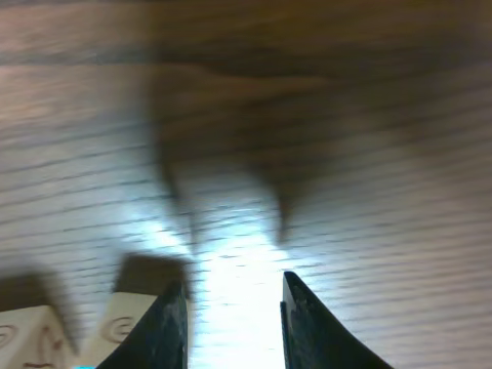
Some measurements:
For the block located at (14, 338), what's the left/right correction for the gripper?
Looks like 67 millimeters to the left.
